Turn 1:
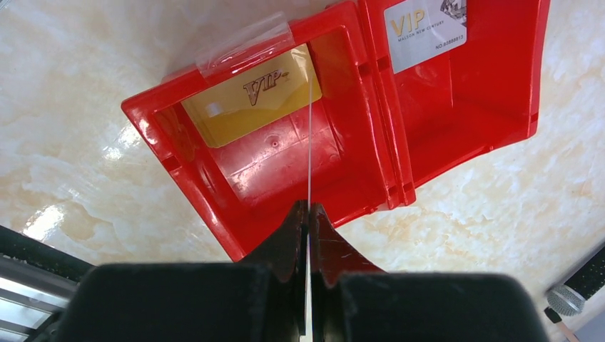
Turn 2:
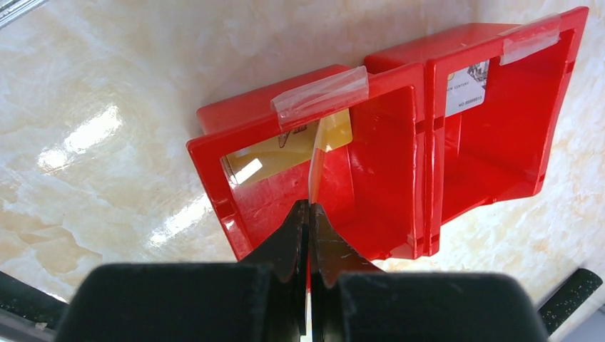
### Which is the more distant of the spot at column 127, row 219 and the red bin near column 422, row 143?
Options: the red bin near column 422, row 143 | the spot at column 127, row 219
the spot at column 127, row 219

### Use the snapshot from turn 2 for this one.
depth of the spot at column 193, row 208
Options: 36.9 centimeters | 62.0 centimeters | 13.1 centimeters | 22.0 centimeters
22.0 centimeters

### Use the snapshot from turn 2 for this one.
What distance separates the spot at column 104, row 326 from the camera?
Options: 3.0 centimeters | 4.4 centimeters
3.0 centimeters

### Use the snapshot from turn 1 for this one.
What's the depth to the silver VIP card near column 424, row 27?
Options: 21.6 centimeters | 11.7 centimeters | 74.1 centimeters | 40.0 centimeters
21.6 centimeters

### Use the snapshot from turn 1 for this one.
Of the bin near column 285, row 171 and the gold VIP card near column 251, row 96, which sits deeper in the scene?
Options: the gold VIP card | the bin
the bin

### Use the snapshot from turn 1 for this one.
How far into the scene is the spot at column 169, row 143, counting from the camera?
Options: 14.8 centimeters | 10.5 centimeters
14.8 centimeters

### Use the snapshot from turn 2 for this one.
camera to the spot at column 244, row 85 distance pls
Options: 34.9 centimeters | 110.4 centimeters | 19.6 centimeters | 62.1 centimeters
19.6 centimeters

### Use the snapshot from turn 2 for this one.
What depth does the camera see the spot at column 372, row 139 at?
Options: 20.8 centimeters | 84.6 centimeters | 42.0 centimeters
20.8 centimeters

